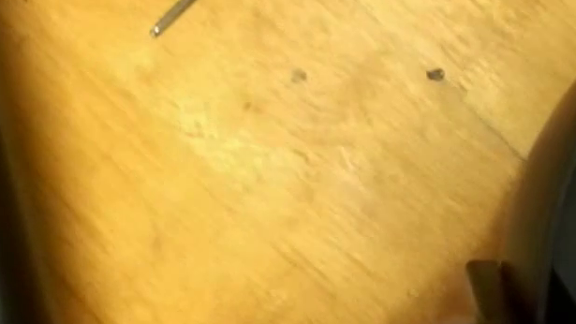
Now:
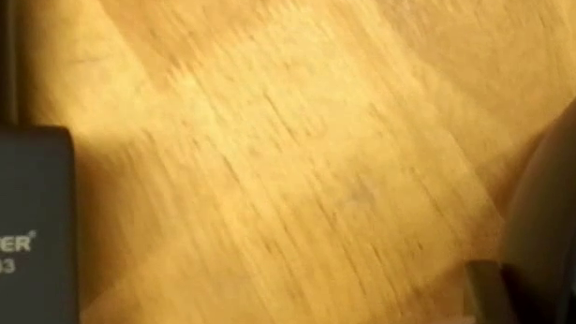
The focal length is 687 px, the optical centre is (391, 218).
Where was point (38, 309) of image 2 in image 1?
out of view
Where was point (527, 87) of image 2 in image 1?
out of view
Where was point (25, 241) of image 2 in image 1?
out of view
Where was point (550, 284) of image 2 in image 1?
on the gripper
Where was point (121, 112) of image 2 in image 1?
out of view
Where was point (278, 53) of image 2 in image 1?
out of view
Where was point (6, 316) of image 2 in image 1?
out of view
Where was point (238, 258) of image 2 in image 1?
out of view
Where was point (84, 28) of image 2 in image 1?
out of view
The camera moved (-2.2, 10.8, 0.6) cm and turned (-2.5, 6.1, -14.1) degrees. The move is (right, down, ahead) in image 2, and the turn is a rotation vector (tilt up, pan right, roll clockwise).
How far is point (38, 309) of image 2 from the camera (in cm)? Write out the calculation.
In image 1: out of view, so can't triangulate
Depth ≈ 18.7 cm
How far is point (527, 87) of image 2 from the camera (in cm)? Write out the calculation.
In image 1: out of view, so can't triangulate
Depth ≈ 23.7 cm
